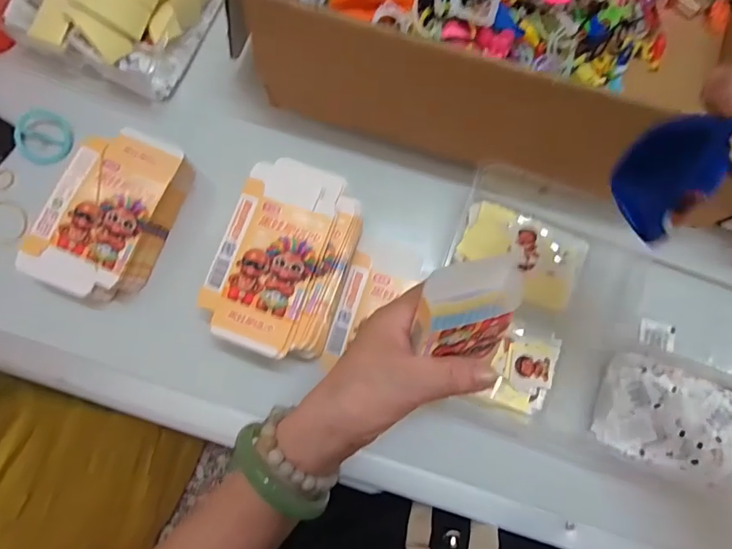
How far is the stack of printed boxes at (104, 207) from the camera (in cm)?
41.7
